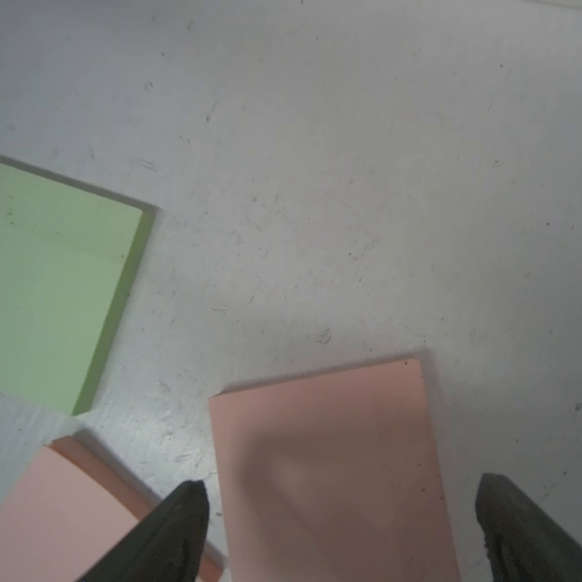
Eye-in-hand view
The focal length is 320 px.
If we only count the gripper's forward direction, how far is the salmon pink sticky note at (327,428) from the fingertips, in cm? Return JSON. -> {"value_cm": 2.3}
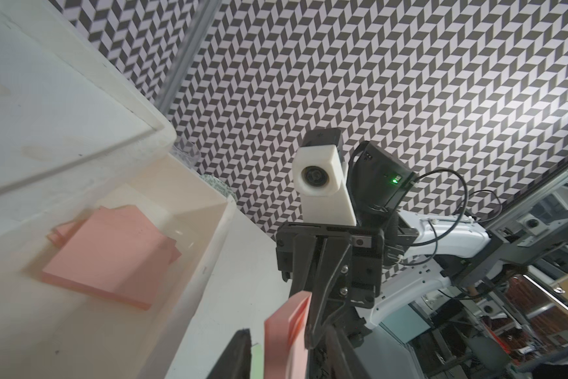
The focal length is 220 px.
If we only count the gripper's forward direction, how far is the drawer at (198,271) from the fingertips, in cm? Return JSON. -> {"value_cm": 8.3}
